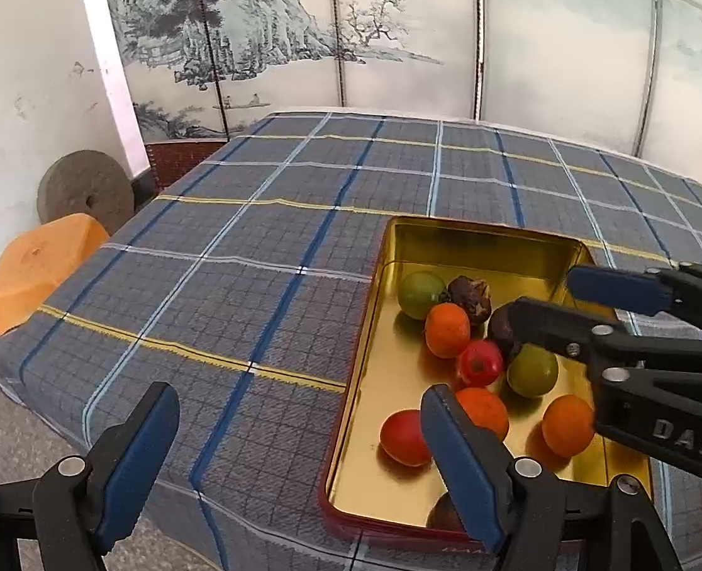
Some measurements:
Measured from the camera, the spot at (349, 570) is 16.8 centimetres away.
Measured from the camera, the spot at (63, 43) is 100.9 centimetres away.
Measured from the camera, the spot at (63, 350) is 26.2 centimetres away.
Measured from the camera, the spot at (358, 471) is 20.3 centimetres away.
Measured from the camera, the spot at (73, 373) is 24.6 centimetres away.
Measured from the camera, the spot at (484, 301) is 26.8 centimetres away.
